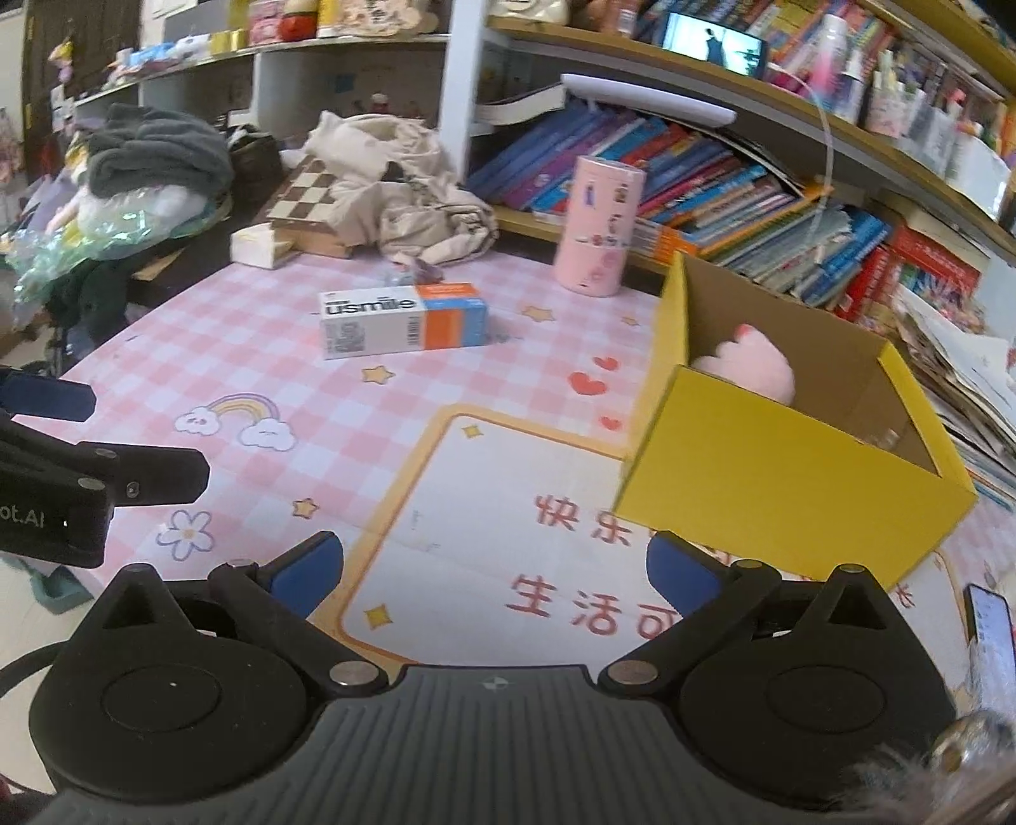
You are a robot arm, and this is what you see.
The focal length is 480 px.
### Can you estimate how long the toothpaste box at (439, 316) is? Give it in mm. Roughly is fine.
140

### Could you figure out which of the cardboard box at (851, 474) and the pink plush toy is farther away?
pink plush toy

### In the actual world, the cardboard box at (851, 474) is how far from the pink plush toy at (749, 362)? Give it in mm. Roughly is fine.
143

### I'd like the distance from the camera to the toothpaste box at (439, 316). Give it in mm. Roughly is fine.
390

